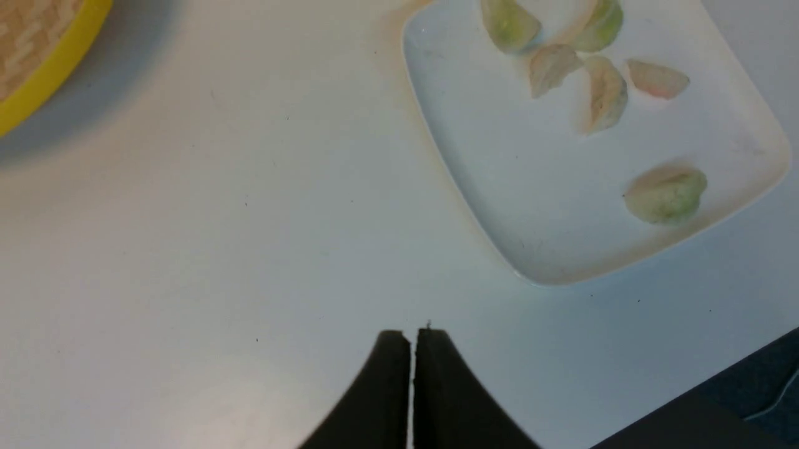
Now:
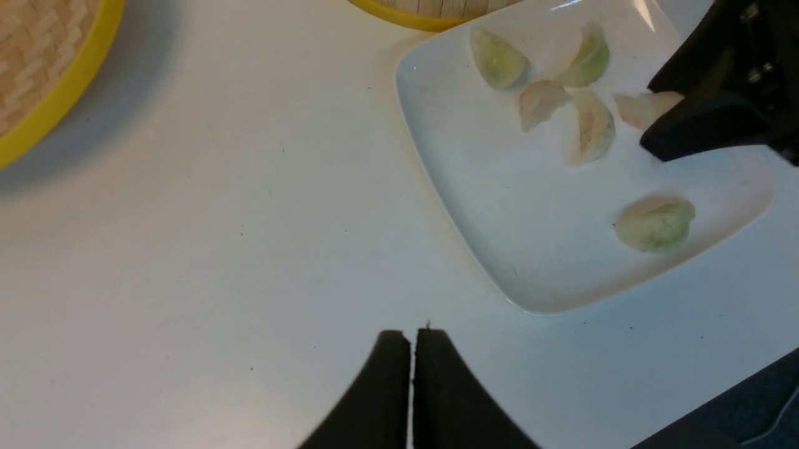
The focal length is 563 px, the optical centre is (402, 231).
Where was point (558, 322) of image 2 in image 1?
[565, 292]
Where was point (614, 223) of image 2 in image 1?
[624, 194]
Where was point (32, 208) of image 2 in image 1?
[34, 174]
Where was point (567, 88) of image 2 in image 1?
[579, 53]
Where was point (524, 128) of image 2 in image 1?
[534, 95]
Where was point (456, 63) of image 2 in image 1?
[465, 27]
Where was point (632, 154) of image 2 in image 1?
[645, 122]
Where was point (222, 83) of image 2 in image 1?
[225, 47]
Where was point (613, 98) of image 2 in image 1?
[626, 64]
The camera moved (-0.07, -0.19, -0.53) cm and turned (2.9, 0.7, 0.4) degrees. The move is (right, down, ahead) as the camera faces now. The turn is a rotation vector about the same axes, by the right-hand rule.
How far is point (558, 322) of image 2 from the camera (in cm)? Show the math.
In image 1: (565, 292)
Lens distortion: small
Without the rotation = (565, 292) rotated by (-2.9, -0.7, -0.4) degrees = (559, 320)
Disparity in y = 320 − 322 = -2 px, too small to triangulate
Depth by eye ≈ 40.1 cm
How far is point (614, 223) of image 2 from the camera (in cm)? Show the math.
In image 1: (624, 194)
Lens distortion: small
Without the rotation = (624, 194) rotated by (-2.9, -0.7, -0.4) degrees = (615, 221)
Disparity in y = 221 − 223 = -2 px, too small to triangulate
Depth by eye ≈ 42.1 cm
